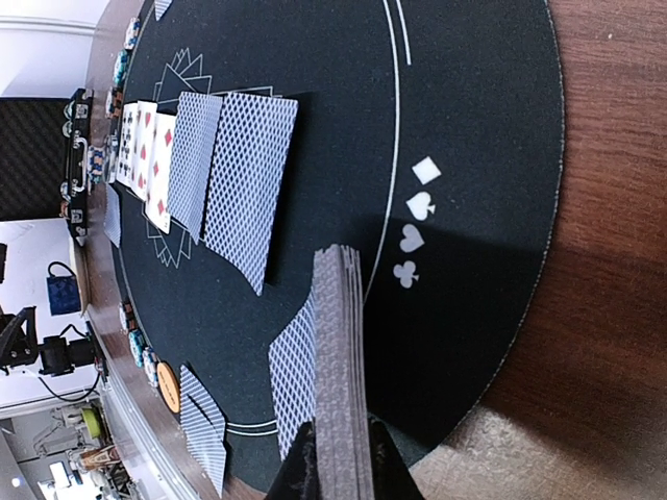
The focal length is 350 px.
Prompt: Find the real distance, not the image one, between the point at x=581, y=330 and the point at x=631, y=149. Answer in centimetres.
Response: about 4.8 cm

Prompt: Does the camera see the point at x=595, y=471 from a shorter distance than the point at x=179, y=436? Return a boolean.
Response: true

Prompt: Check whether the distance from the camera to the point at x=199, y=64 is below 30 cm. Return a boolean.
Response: true

